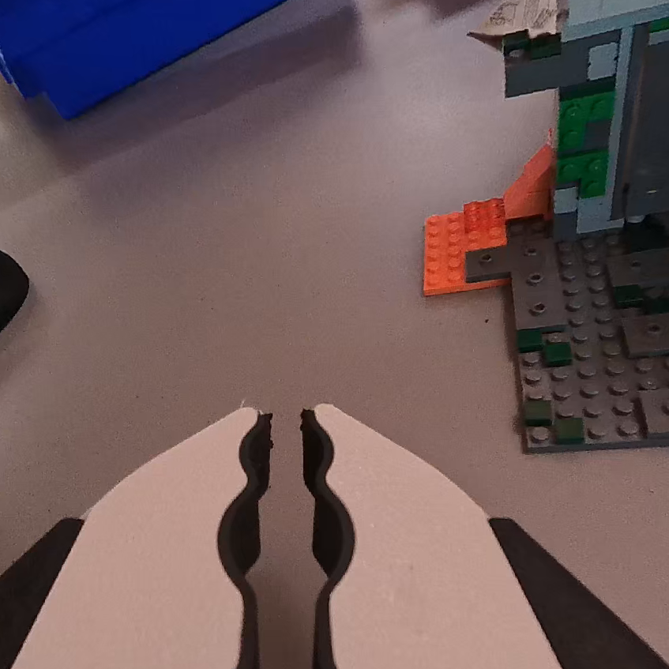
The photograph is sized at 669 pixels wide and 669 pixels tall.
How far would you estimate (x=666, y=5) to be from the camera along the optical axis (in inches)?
8.23

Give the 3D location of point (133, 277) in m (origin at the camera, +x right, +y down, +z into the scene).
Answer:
(-0.105, -0.025, 0.330)

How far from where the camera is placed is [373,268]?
285 mm

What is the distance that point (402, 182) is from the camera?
33.0 cm

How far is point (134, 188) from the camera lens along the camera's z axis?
0.405 metres

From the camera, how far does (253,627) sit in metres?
0.072

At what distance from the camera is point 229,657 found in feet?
0.219

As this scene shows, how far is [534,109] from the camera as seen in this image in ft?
1.138

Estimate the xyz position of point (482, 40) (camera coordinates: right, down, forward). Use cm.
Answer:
(8.2, -16.2, 41.9)

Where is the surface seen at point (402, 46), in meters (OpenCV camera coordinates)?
(0.038, -0.171, 0.446)

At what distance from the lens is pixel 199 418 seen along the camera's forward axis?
0.242 metres

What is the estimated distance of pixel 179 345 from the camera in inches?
10.95
